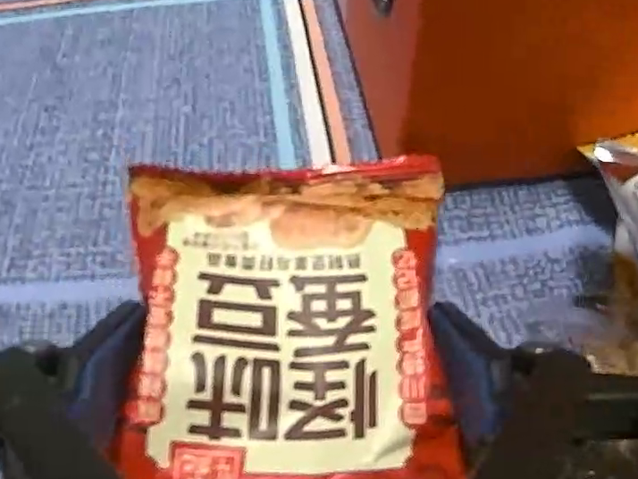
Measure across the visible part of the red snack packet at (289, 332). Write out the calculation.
Real span ≈ 5.5 cm
Endpoints: (143, 343), (429, 323)
Span in pixels = √((429 − 143)² + (343 − 323)²) = 287 px
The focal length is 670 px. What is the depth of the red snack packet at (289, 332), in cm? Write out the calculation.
Distance from the camera = focal length × real span ÷ span in pixels = 670 × 5.5 ÷ 287 = 12.8 cm
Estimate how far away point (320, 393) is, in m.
0.12
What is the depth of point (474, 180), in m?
0.20
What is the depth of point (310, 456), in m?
0.11
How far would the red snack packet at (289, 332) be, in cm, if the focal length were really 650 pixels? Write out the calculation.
Distance from the camera = focal length × real span ÷ span in pixels = 650 × 5.5 ÷ 287 = 12.5 cm
